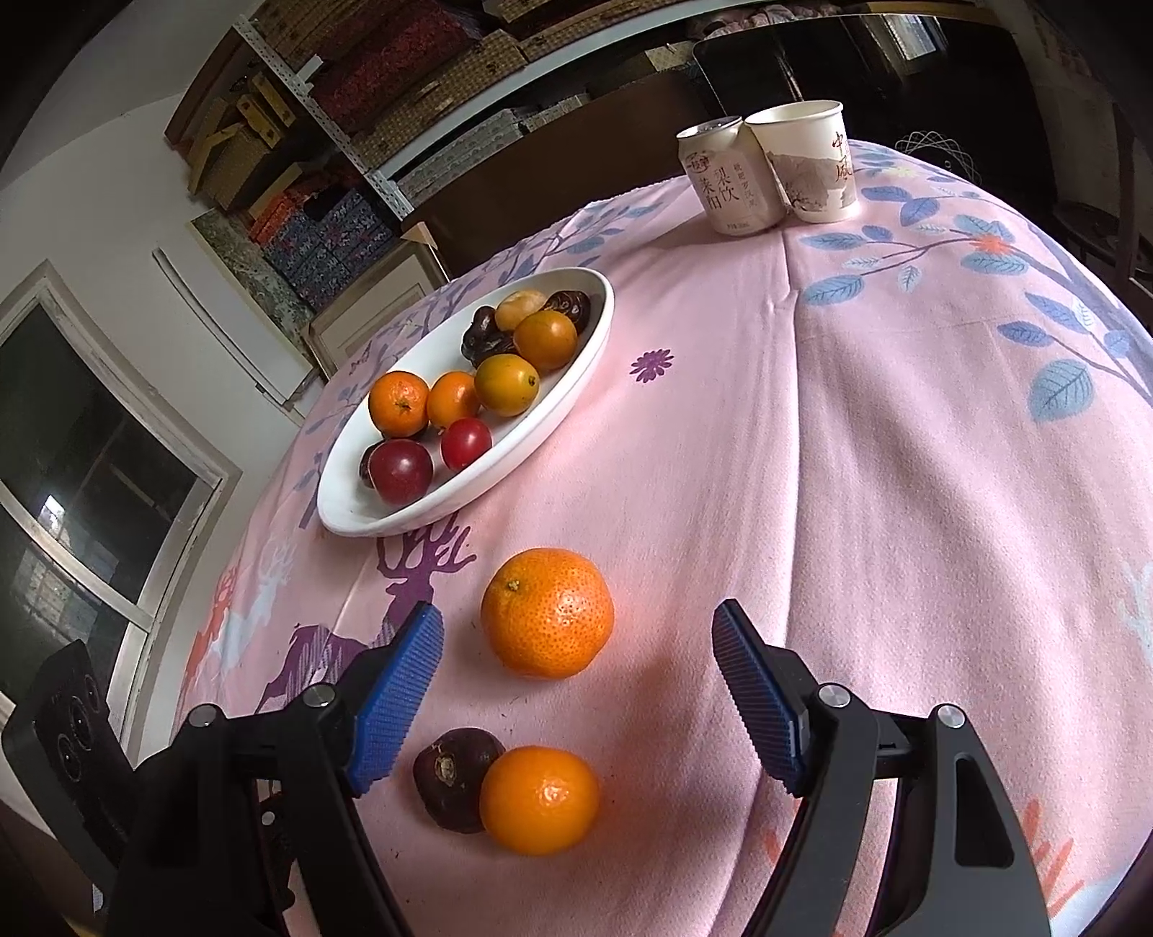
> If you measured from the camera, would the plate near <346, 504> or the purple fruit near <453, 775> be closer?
purple fruit
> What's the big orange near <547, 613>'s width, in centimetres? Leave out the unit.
4.3
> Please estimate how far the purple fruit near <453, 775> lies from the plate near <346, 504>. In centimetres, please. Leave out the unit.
22.1
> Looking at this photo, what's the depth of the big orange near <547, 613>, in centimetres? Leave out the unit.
13.2
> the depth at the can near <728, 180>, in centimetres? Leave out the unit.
24.4
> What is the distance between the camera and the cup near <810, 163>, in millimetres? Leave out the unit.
199
